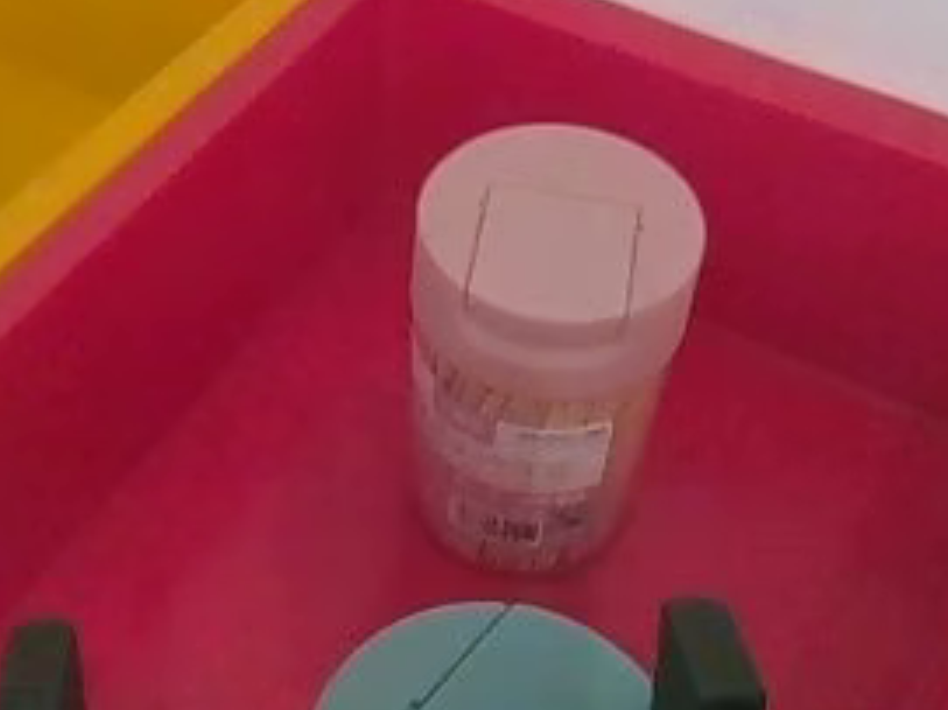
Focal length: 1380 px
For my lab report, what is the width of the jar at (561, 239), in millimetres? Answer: I'd put it at 45 mm.
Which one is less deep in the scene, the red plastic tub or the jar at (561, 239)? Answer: It looks like the jar is nearer.
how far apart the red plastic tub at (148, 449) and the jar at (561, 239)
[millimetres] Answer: About 109 mm.
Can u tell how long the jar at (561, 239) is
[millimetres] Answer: Probably 88 mm.
